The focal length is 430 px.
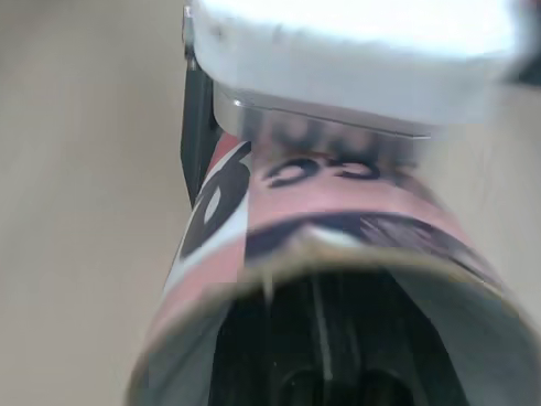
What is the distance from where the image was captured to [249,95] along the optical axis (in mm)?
65

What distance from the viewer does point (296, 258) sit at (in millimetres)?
60

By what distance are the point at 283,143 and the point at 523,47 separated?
0.130 ft

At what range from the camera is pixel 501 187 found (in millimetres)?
275

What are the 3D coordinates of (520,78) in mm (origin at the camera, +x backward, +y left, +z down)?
(-80, -47, -23)

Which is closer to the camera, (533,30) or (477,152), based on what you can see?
(533,30)

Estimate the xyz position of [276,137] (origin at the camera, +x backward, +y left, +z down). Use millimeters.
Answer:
(-72, -1, -11)

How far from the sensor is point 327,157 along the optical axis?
73mm

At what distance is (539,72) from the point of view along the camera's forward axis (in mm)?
76

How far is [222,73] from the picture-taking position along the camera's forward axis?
0.062 metres

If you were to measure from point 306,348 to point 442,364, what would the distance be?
0.019 meters

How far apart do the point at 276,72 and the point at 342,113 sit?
1.2 cm

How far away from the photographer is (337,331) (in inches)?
2.45

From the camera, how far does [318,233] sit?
2.39 inches

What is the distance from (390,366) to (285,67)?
0.043 meters

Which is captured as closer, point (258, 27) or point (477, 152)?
point (258, 27)

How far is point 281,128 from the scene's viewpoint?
7.1 centimetres

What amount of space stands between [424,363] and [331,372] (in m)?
0.013

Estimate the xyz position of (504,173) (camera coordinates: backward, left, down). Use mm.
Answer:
(-276, -150, -19)

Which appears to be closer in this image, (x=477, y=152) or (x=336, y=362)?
(x=336, y=362)

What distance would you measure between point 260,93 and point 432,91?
0.024 metres
